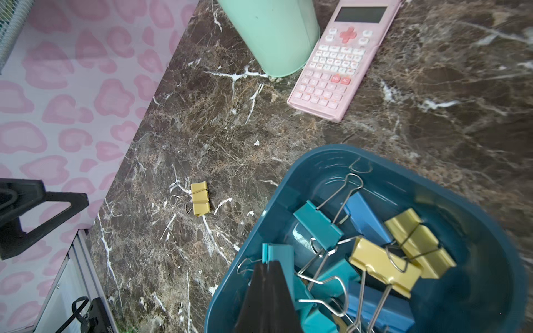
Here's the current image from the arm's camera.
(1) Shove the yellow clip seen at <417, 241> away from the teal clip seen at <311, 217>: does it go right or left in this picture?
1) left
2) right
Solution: 2) right
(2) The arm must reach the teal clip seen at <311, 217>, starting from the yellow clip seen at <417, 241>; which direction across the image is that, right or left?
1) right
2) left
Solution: 2) left
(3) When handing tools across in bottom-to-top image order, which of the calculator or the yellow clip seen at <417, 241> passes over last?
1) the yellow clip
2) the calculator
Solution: 2) the calculator
